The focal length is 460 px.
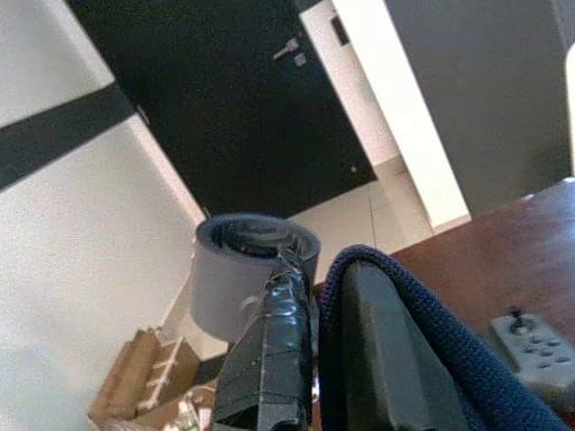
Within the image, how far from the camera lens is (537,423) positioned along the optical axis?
86 mm

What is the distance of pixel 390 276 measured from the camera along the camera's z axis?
92 millimetres

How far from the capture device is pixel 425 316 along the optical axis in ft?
0.304

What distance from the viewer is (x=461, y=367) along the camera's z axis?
94 mm

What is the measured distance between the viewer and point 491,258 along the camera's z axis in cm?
52.2

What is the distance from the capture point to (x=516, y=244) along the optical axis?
20.54 inches

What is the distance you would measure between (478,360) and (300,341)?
0.141ft

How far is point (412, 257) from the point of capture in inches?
23.78

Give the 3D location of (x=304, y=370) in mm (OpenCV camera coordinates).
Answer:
(3, 23, 69)

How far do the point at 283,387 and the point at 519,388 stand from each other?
0.056 meters

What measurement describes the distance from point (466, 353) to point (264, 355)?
48 millimetres

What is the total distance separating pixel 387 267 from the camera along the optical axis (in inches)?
3.72

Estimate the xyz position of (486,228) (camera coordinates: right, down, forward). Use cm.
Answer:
(24.6, 1.6, 57.5)

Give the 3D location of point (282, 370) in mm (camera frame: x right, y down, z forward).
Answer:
(-1, 23, 67)

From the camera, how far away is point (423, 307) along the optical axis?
0.303 feet

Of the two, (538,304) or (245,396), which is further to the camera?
(538,304)

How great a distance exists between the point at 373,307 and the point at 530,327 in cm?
34.8
